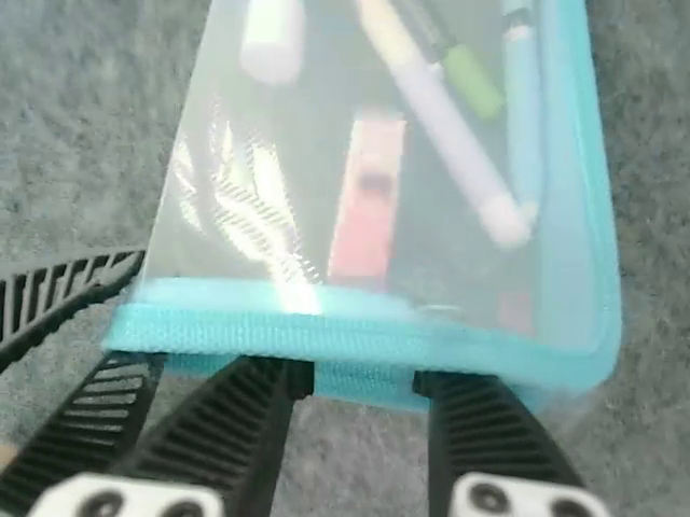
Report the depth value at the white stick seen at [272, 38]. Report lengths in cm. 18.6 centimetres
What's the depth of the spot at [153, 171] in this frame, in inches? 8.3 inches
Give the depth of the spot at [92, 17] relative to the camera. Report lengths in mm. 195 millimetres
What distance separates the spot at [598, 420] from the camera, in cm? 23.8 centimetres
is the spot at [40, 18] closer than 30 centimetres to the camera yes
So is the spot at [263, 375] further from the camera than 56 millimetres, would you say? yes
